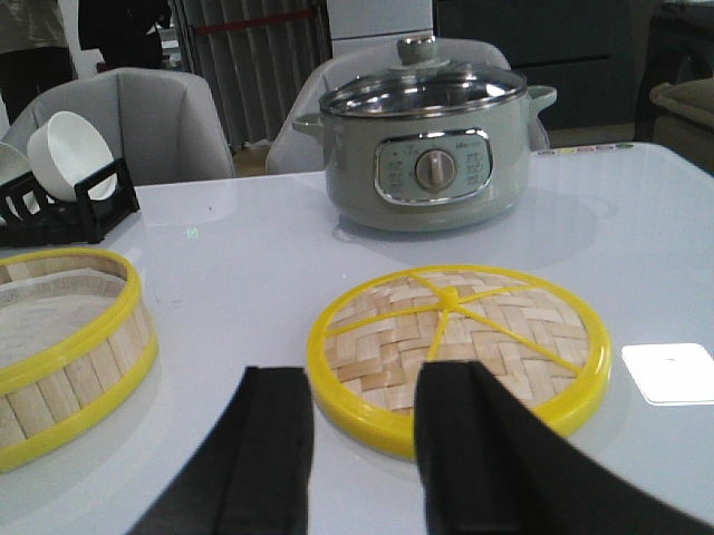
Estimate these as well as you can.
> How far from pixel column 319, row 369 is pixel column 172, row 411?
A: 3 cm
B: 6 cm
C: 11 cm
C: 11 cm
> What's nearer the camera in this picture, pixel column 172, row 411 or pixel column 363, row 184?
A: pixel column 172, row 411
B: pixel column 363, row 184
A: pixel column 172, row 411
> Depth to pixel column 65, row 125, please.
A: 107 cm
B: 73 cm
B: 73 cm
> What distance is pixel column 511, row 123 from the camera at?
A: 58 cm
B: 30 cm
A: 58 cm
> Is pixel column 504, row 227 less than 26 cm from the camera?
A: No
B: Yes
A: No
